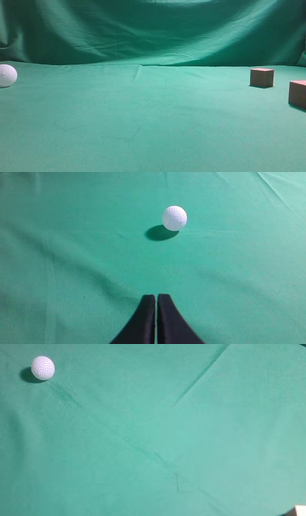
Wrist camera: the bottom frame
(1) Estimate the ball seen at (x=42, y=367)'s real width, not how big it looks in the image. Measure in inches.
Solution: About 1.6 inches.
